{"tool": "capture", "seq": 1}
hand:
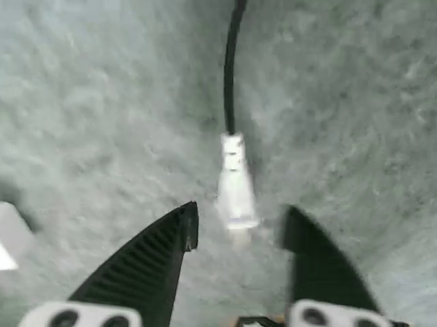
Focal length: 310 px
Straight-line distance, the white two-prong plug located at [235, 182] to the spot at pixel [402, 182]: 9 centimetres.
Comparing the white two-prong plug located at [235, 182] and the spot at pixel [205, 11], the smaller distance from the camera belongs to the spot at pixel [205, 11].
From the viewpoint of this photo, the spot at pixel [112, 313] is 7 centimetres away.
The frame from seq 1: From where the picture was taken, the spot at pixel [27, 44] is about 12 centimetres away.
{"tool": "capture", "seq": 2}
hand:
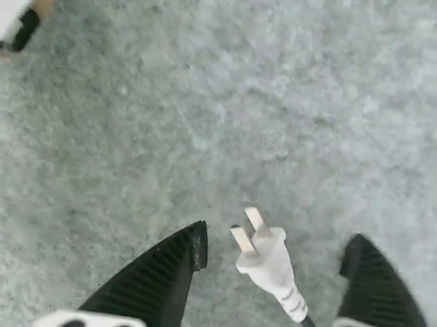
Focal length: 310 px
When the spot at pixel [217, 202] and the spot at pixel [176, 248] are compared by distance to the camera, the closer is the spot at pixel [176, 248].
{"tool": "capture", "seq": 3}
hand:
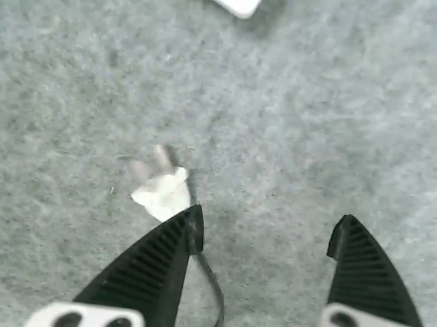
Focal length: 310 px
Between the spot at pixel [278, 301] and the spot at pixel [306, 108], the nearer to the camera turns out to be the spot at pixel [306, 108].
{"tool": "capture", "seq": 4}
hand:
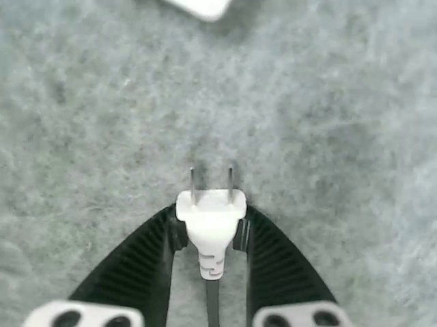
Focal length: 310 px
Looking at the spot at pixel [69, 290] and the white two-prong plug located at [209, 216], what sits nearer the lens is the white two-prong plug located at [209, 216].
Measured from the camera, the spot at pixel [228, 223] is 11 centimetres away.
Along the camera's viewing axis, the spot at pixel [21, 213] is 12 centimetres out.
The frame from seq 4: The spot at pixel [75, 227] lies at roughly 12 centimetres from the camera.
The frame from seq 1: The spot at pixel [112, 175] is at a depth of 15 centimetres.
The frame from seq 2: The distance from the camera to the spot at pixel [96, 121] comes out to 14 centimetres.
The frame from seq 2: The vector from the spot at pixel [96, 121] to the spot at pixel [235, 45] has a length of 7 centimetres.
